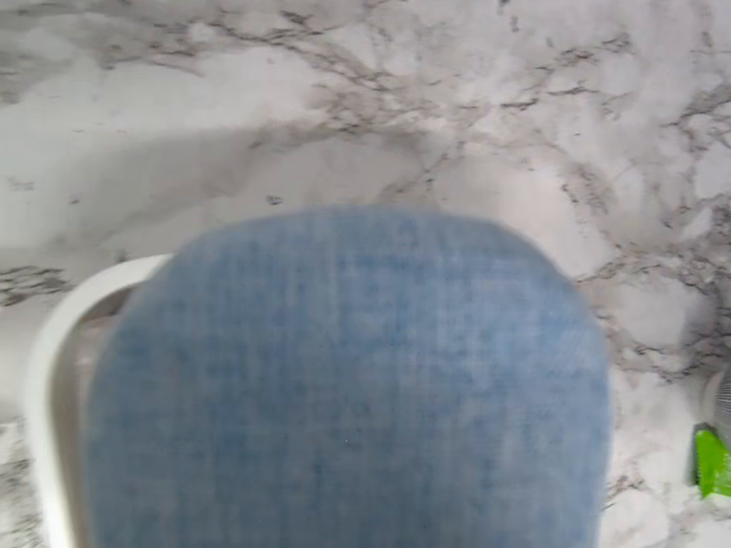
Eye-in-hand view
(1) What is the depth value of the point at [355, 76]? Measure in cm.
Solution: about 30.8 centimeters
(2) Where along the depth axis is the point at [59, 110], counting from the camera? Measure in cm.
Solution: about 24.1 centimeters
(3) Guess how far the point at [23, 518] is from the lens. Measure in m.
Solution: about 0.225 meters
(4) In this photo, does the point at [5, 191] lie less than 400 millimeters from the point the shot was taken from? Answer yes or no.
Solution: yes
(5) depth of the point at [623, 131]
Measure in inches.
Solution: about 15.8 inches
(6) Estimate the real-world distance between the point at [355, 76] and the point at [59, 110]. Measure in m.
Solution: about 0.152 meters
